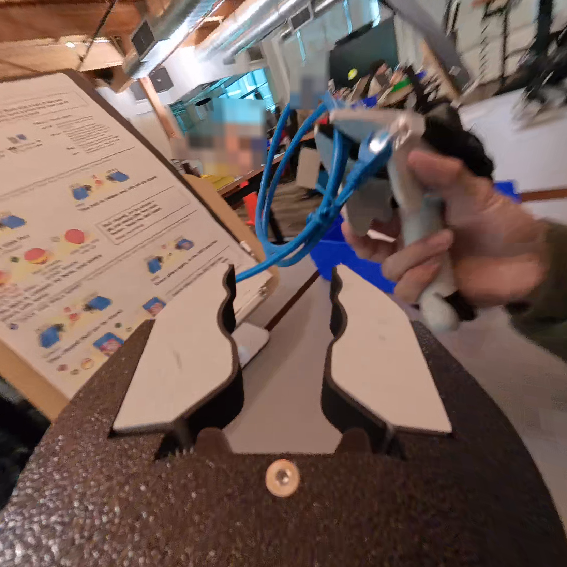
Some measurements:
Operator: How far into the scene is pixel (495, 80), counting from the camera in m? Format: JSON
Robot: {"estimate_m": 4.17}
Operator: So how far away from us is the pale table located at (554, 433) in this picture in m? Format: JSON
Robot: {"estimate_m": 0.23}
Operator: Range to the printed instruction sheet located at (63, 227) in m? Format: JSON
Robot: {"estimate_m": 0.33}
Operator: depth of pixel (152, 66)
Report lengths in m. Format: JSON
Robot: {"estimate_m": 5.06}
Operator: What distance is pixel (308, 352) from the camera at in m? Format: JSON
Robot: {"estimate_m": 0.42}
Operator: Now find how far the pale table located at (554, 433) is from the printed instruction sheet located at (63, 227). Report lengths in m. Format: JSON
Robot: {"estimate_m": 0.54}
